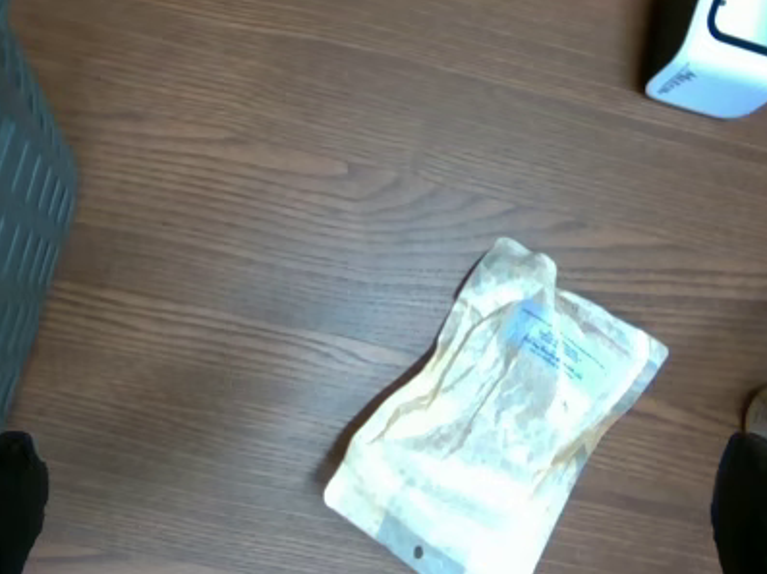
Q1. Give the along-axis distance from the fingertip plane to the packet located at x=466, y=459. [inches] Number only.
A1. 9.4

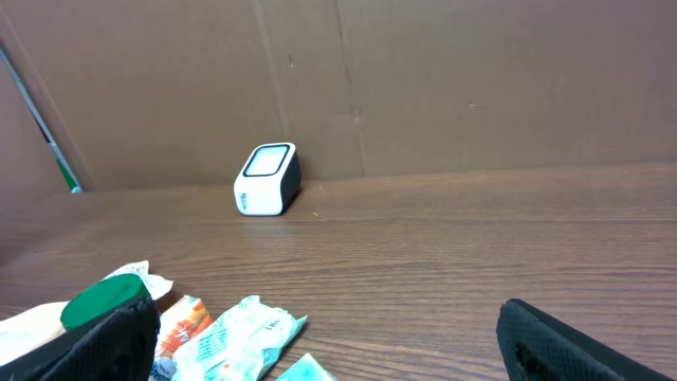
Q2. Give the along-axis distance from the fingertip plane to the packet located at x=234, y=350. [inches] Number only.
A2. 5.7

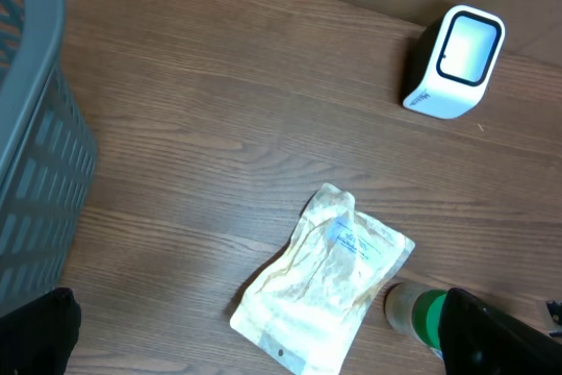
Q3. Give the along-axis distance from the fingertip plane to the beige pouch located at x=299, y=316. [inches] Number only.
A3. 9.0

